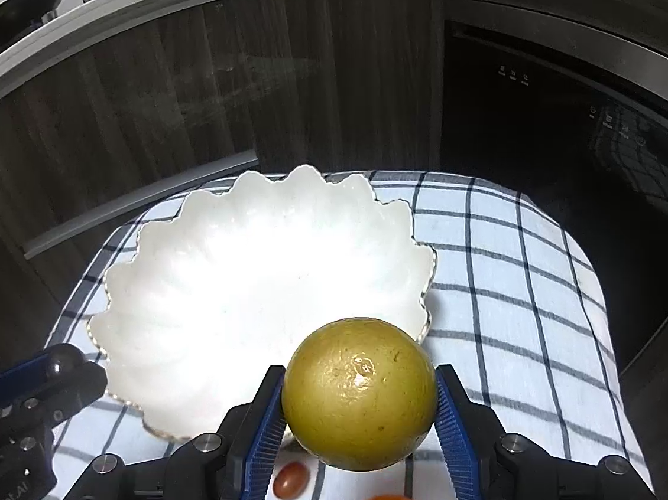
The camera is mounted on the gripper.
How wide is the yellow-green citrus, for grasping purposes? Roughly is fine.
about 42 mm

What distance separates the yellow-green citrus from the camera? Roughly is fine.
about 86 mm

